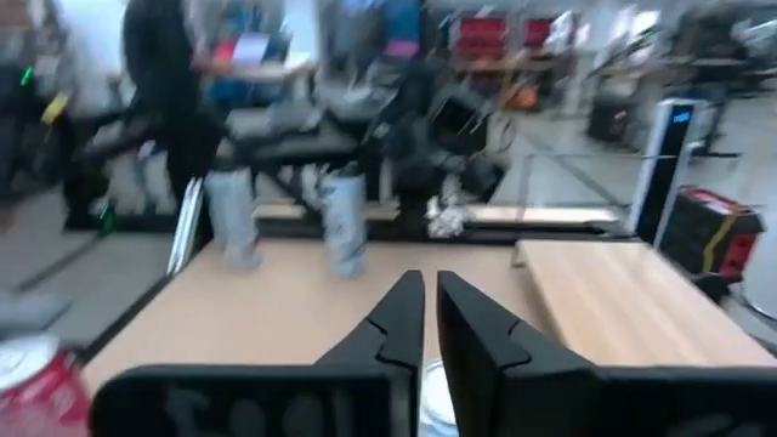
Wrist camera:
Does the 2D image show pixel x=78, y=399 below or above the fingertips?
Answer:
below
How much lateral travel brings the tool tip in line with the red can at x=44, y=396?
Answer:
24.4 cm to the left
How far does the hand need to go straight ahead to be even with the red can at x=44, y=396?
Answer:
10.5 cm
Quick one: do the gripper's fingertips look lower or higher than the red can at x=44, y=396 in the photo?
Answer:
higher
